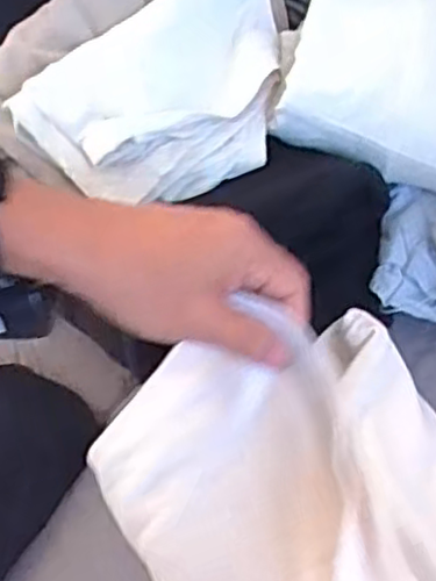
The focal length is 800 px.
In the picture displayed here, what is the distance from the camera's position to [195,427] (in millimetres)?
434

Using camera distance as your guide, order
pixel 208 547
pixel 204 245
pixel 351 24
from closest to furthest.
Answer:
1. pixel 204 245
2. pixel 208 547
3. pixel 351 24

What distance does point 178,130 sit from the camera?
51.8 centimetres

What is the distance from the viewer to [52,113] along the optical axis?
0.496m

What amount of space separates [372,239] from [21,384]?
271 millimetres

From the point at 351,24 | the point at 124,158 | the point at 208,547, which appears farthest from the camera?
the point at 351,24

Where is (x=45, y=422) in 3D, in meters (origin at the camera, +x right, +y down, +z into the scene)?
(-0.116, 0.089, 0.539)

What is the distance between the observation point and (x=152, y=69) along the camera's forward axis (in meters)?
0.519

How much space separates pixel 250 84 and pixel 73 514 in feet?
1.029

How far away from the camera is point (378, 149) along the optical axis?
0.557 meters

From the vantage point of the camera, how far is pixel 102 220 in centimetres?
35.0

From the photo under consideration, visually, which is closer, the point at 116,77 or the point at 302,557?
the point at 302,557

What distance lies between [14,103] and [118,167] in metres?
0.076

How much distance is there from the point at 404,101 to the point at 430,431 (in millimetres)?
224

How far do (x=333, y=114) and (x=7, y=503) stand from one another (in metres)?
0.333

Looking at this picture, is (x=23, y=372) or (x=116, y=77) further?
(x=23, y=372)

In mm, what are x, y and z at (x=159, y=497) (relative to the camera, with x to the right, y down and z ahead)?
(-33, 117, 445)

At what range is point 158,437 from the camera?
44.8 centimetres

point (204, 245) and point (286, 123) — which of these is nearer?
point (204, 245)

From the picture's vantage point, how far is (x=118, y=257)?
13.74 inches

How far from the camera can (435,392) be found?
0.563 m

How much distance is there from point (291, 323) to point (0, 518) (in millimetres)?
246

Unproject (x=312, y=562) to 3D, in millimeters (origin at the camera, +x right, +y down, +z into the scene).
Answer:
(44, 126, 364)
